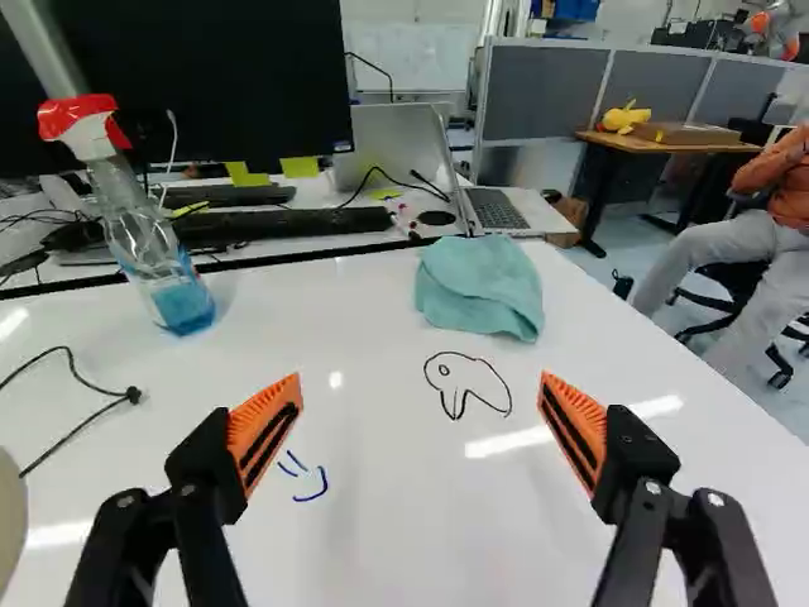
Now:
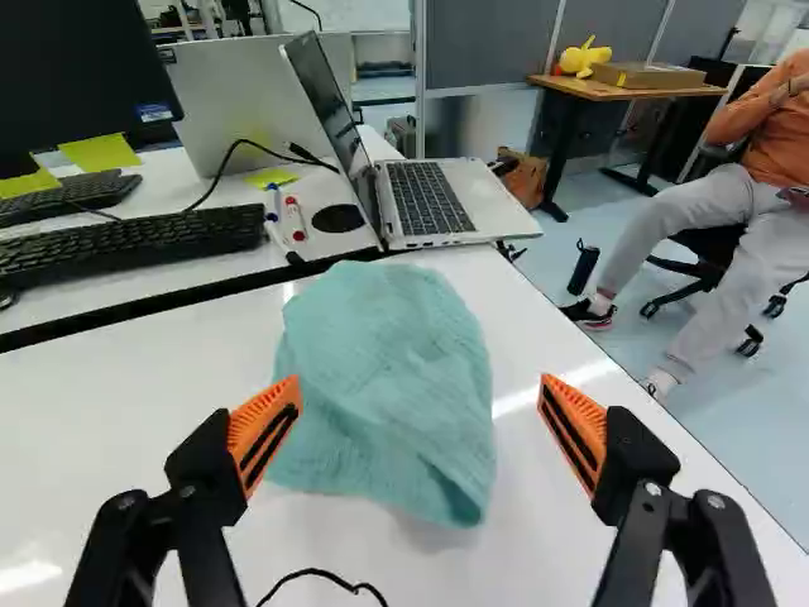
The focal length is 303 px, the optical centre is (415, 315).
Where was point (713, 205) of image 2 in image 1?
[737, 242]
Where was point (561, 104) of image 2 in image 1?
[602, 156]
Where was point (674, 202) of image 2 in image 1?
[700, 239]
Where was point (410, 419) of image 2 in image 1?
[501, 294]
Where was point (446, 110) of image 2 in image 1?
[495, 158]
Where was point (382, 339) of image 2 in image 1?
[480, 267]
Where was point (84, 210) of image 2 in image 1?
[266, 203]
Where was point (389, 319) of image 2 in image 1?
[484, 259]
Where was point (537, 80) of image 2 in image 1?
[581, 135]
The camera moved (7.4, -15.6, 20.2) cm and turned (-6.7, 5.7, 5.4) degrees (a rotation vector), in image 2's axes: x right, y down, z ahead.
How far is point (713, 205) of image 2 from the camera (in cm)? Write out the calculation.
Same point in image 1: (737, 242)
Lens distortion: too large to triangulate
Depth by eye ~ 102.3 cm
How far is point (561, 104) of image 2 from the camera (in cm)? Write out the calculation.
Same point in image 1: (602, 156)
Lens distortion: small
Without the rotation = (602, 156) rotated by (6.7, -5.7, -5.4) degrees = (557, 102)
Disparity in x = 557 - 561 = -4 px, too small to triangulate
Depth by eye ~ 196.6 cm
